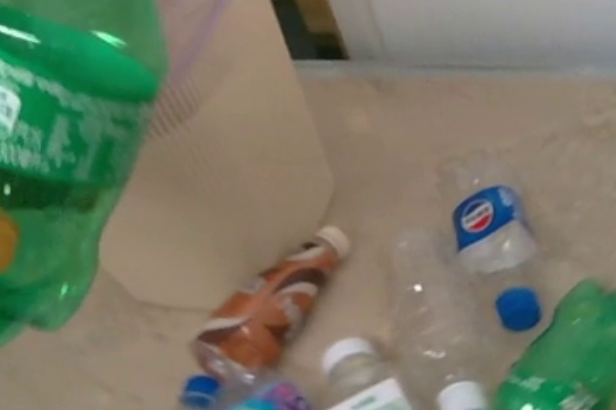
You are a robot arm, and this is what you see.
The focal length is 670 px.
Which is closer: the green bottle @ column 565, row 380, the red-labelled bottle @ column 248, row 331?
The green bottle is nearer the lens.
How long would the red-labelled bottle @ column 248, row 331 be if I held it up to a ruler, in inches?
Maybe 6.5in.
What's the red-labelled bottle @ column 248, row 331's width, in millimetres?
Best guess: 55mm.
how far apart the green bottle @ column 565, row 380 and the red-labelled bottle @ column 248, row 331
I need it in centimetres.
Straight line: 23.8cm.
